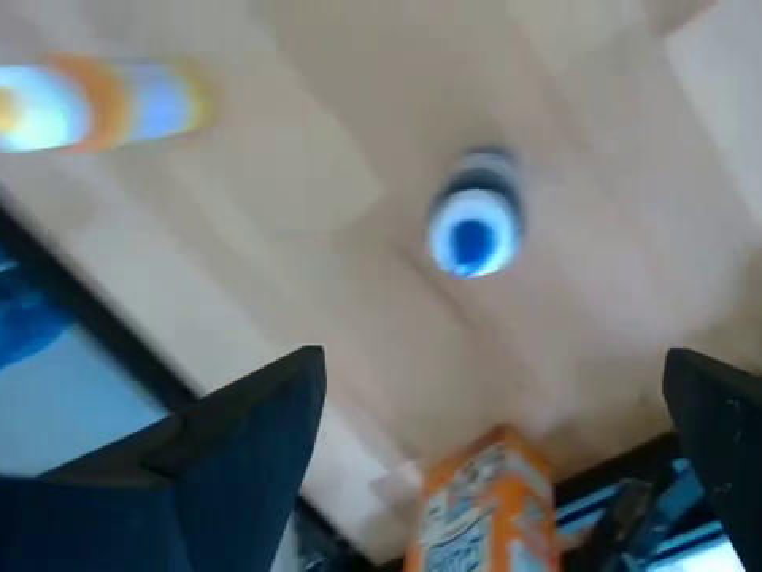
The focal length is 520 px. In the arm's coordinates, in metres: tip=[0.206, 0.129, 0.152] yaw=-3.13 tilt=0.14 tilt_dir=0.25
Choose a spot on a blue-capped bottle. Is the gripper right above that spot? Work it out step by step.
Blue-capped bottle: at (470, 237)
Where the gripper would land: (512, 258)
Error right in the image ≈ -0.014 m
Error up in the image ≈ 0.007 m
Image right, in the arm's axes = (cos(yaw), sin(yaw)) = (cos(-3.13), sin(-3.13)) = (-1.000, -0.012)
Image up, in the arm's axes = (-sin(yaw), cos(yaw)) = (0.012, -1.000)
Move = error right * image right + error up * image up = -0.014 * (-1.000, -0.012) + 0.007 * (0.012, -1.000) = (0.014, -0.007) m
Goal = tip + move = (0.206, 0.129) + (0.014, -0.007) = (0.220, 0.122) m
Length of the move = sqrt(0.014^2 + (-0.007)^2) = 0.016 m
Lined up (within 0.02 m)? 0.016 < 0.02, so yes
